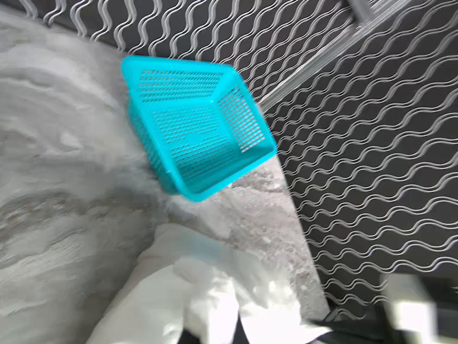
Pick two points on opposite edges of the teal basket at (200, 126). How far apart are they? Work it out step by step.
Physical span ≈ 26.6 cm
Edge pixels: (167, 59), (228, 184)
Span in the image = √((228 - 167)² + (184 - 59)²) = 139 px
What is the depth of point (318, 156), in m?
0.699
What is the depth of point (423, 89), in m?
0.507
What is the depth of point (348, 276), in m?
0.614
